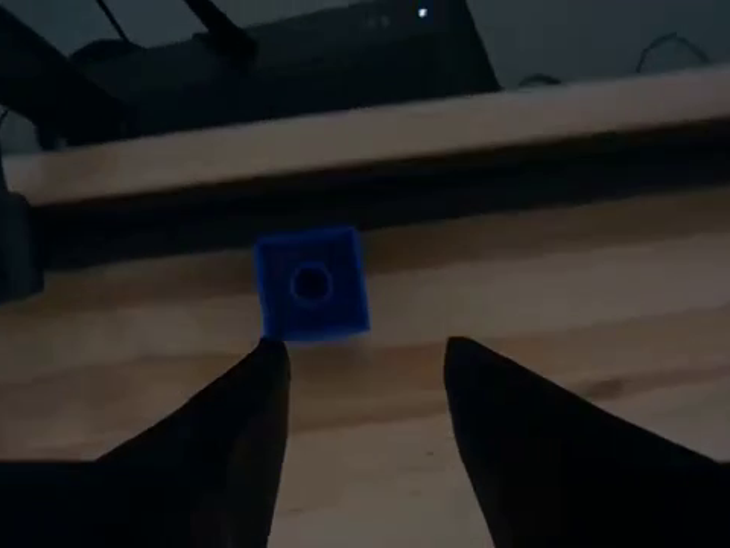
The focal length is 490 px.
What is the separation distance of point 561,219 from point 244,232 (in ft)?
0.356

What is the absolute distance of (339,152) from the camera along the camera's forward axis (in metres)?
0.171

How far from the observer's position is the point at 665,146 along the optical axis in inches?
6.39

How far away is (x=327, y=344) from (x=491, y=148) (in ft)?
0.273

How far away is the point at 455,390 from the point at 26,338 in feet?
0.495

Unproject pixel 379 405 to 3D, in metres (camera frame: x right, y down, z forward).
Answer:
(0.005, 0.045, 0.170)

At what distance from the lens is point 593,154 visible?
0.527 ft

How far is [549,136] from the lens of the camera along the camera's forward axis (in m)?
0.172

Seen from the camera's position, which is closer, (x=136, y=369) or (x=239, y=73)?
(x=136, y=369)

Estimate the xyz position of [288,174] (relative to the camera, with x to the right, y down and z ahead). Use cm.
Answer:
(-2.4, -3.1, 15.2)

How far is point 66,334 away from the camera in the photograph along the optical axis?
0.538 ft

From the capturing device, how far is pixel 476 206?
15.9 cm

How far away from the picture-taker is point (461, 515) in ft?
0.562

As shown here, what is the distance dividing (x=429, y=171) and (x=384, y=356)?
0.064m

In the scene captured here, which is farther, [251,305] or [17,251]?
[251,305]

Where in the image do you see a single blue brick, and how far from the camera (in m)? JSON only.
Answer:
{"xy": [311, 285], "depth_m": 0.150}

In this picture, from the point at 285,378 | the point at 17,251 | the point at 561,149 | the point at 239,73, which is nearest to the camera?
the point at 285,378

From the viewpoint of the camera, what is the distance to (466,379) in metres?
0.093
